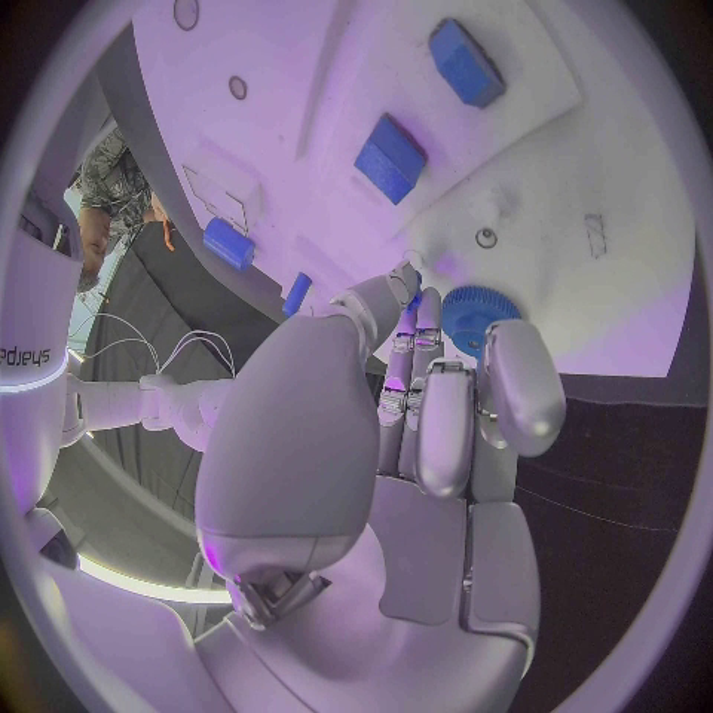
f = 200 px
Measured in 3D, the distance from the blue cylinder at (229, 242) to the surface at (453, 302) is 250 millimetres.
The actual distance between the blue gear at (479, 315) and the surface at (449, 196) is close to 65 millimetres.
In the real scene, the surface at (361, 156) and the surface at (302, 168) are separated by 64 millimetres, point to point.
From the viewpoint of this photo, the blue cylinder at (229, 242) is 203 millimetres away.
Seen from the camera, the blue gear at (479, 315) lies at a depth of 117 millimetres.
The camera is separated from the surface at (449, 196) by 78 millimetres.
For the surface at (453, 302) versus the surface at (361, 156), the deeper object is the surface at (453, 302).
